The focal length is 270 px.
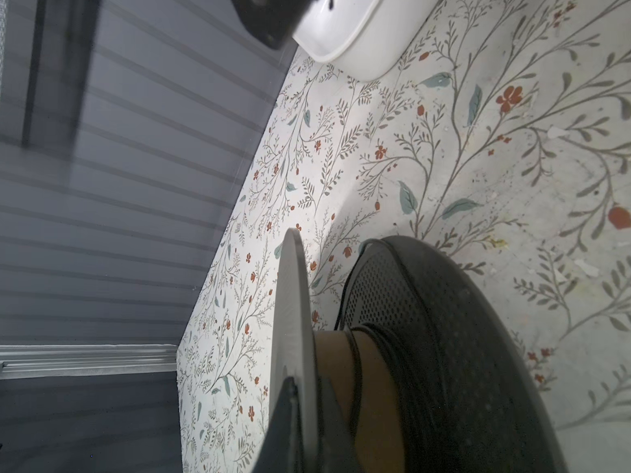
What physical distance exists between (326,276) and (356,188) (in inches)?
3.65

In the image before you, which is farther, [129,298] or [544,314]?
[129,298]

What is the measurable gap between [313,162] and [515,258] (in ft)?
0.814

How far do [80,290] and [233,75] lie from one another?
0.514 meters

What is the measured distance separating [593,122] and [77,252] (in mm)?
718

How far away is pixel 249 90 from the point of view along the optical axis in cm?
50.9

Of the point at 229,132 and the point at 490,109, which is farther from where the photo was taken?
the point at 229,132

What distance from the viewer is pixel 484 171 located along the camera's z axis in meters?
0.192

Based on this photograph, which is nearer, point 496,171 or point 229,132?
point 496,171

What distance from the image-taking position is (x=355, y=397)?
120mm

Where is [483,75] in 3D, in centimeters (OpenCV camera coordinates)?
(12.3, -11.0, 20.6)

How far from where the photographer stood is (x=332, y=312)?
27.9cm

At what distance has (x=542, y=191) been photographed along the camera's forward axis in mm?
165

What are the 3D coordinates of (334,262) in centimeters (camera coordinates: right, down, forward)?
(2.0, 2.6, 29.1)

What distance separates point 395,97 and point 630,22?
149 millimetres

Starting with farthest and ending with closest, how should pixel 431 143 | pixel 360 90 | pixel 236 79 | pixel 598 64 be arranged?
pixel 236 79 → pixel 360 90 → pixel 431 143 → pixel 598 64

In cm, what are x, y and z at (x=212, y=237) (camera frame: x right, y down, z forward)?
(-24.2, 0.3, 63.0)

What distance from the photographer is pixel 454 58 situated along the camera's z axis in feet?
0.746

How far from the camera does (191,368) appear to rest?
578mm

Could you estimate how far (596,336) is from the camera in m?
0.137

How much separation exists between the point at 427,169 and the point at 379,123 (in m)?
0.081

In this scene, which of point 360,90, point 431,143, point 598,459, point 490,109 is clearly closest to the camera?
point 598,459

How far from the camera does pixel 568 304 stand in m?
0.147
